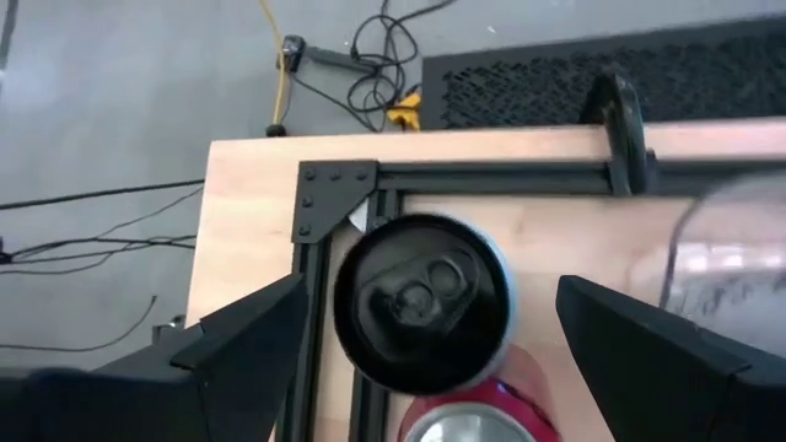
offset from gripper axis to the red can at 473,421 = Right by 17 mm and down by 59 mm
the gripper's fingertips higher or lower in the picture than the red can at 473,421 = Higher
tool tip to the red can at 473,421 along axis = 12 mm
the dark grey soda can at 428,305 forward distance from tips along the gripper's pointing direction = 7 mm
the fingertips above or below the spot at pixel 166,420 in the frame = Above
